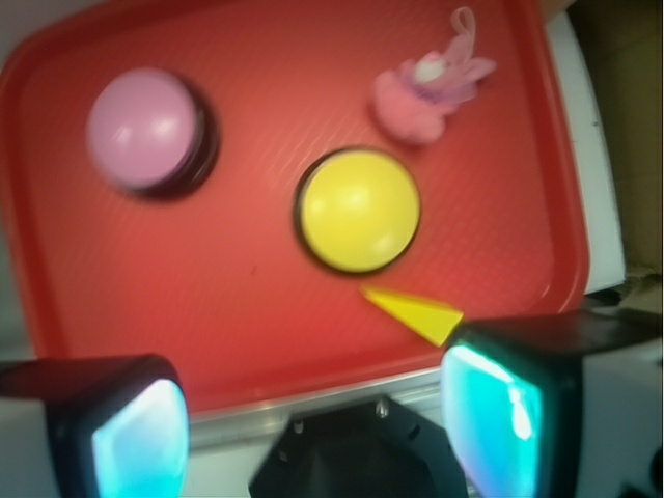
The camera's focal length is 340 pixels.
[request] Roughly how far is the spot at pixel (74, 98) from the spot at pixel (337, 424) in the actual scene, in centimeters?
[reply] about 31.1 cm
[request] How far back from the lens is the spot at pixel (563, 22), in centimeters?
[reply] about 24.4 cm
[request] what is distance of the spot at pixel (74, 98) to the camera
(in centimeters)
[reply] about 24.5 cm
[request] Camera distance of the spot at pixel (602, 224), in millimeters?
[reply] about 250 mm
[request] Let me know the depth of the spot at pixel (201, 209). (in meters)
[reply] about 0.247 m
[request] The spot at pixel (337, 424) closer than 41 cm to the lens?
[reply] yes
